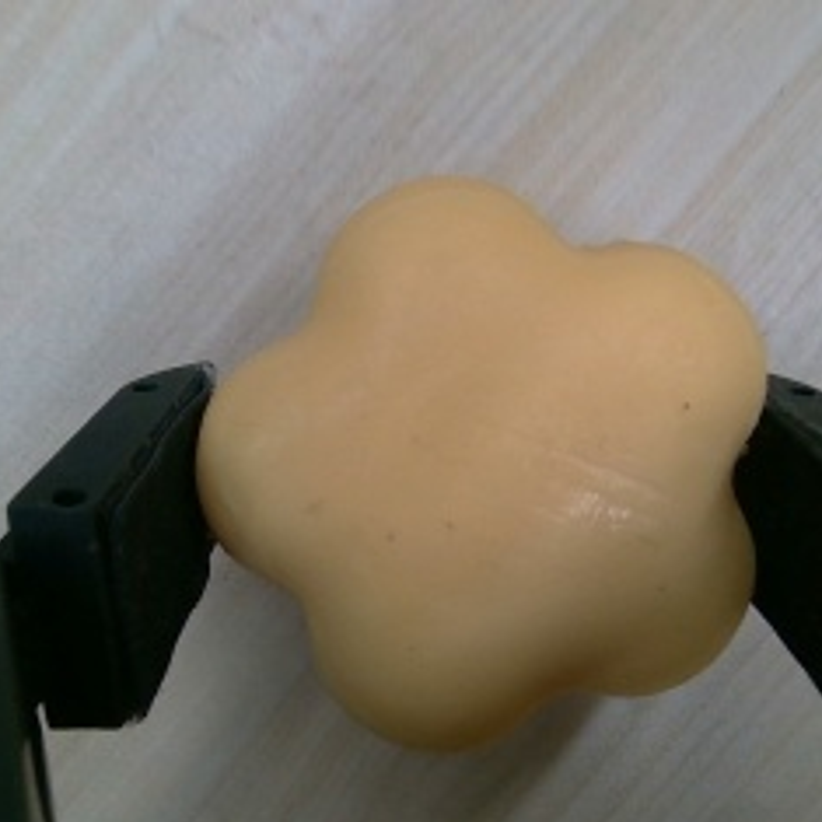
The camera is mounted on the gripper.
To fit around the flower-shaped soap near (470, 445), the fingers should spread 5.8 centimeters.
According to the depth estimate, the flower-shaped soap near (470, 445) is 7.8 centimeters from the camera.
